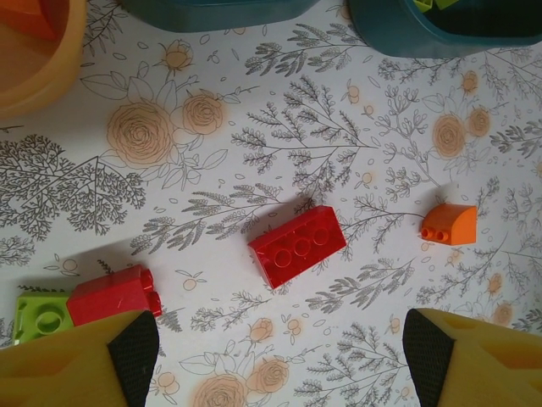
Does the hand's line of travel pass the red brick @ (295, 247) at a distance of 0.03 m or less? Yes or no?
No
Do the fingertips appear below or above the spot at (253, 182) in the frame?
Below
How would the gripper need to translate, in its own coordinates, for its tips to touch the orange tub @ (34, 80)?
0.098 m left; 0.059 m up; 0.070 m forward
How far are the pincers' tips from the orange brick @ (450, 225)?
About 0.226 m
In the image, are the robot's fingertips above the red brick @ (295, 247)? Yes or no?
No
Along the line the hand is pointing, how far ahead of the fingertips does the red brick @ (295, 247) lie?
About 0.123 m
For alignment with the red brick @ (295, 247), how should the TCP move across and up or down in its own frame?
0.013 m right; 0.054 m down
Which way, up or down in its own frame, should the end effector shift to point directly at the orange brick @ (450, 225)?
Down
